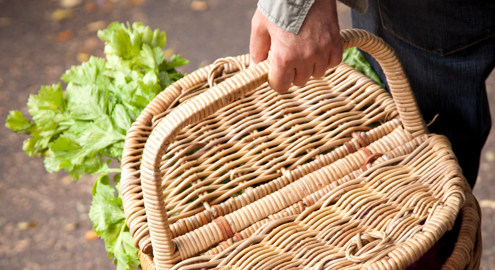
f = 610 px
nearer item, the spot at column 334, row 158 vs the spot at column 295, row 48: the spot at column 295, row 48
the basket handle at column 231, row 94 camera distance: 77.0 cm
Distance (the basket handle at column 231, row 94, the spot at column 304, row 200): 20.6 cm
distance between the spot at column 334, row 158 and the spot at column 478, row 62: 29.1 cm
range to the spot at column 304, row 200: 87.4 cm
